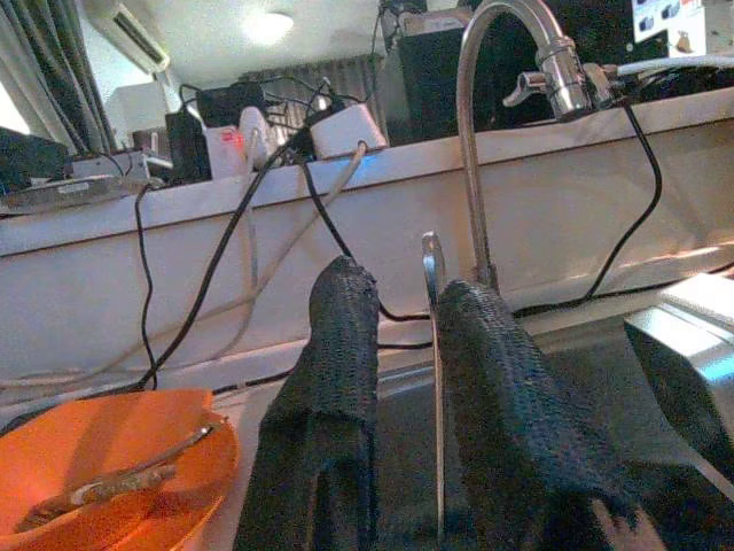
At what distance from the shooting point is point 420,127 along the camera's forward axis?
60.7 centimetres

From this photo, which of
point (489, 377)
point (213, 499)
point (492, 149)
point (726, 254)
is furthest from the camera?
point (726, 254)

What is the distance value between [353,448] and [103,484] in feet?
0.89

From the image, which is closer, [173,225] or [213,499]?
[213,499]

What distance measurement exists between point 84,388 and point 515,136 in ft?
1.80

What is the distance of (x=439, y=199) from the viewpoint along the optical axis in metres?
0.54

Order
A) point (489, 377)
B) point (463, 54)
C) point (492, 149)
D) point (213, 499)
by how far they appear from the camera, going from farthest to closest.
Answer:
point (492, 149), point (463, 54), point (213, 499), point (489, 377)

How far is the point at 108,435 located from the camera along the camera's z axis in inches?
15.11

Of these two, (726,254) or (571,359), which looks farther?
(726,254)

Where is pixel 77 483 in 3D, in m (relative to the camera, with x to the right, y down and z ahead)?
(-0.229, 0.165, 0.357)

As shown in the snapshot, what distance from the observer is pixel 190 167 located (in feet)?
1.76

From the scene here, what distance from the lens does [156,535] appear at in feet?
0.99

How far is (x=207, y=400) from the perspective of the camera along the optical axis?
1.221 feet

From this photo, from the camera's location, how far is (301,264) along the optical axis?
52.3 centimetres

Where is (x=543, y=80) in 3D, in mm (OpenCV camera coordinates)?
(120, -133, 314)

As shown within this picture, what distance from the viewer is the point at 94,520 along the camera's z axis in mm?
271

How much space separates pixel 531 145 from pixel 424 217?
14.8 centimetres

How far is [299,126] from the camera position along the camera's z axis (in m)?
0.53

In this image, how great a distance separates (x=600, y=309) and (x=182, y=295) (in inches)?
19.45

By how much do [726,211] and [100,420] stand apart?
0.78 meters

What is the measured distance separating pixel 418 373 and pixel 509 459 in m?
0.43

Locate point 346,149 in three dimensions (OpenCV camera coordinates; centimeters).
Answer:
(-2.4, -13.2, 48.9)
